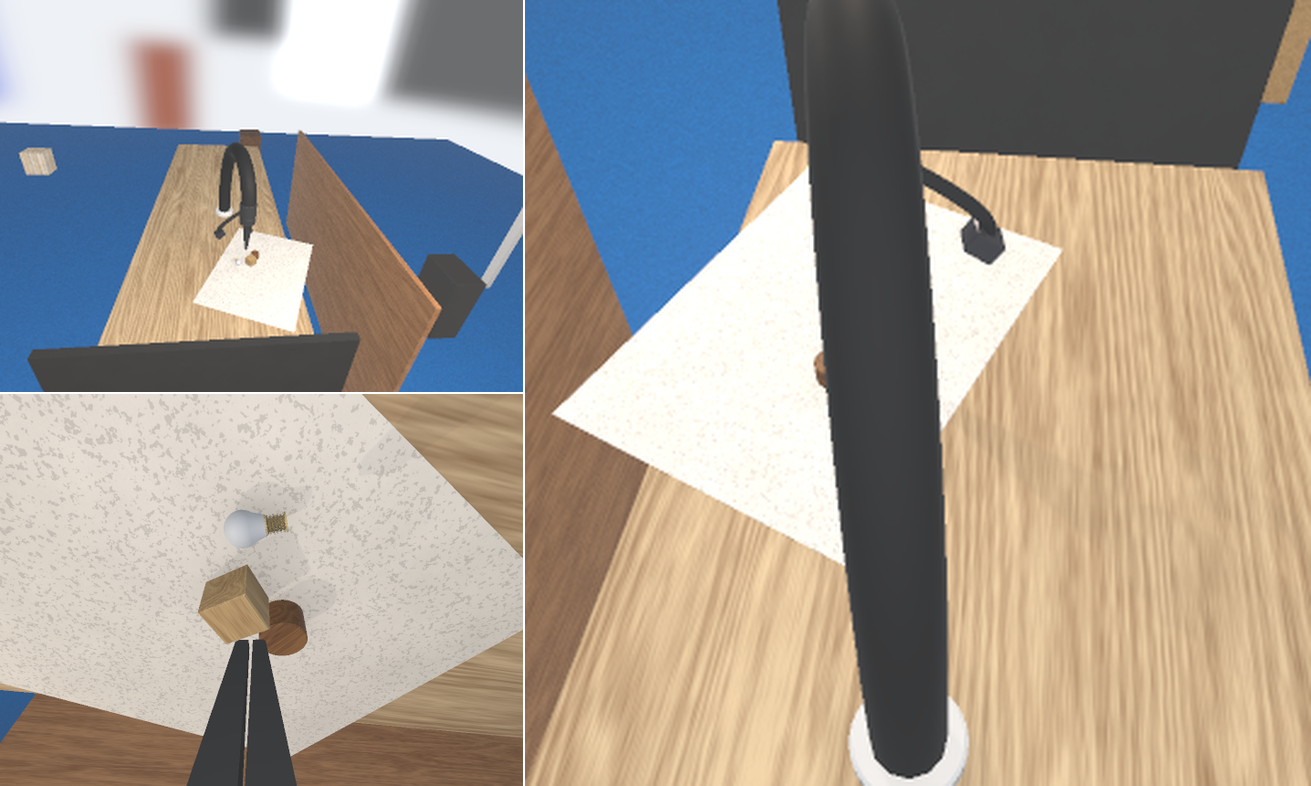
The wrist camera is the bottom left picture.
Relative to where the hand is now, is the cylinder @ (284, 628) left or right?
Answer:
That's right.
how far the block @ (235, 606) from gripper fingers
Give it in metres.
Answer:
0.037 m.
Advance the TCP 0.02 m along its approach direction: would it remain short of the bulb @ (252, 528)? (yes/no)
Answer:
Yes.
